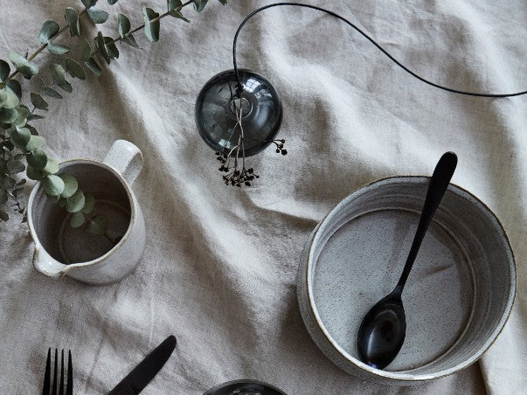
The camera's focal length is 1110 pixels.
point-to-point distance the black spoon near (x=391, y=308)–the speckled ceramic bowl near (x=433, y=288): 5.2 cm.
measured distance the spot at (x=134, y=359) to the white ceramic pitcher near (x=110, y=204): 13.6 cm.
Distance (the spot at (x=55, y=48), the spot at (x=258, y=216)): 22.4 cm.
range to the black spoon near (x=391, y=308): 92.7 cm.
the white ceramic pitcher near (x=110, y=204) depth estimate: 95.5 cm.
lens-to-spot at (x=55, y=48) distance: 94.6 cm.
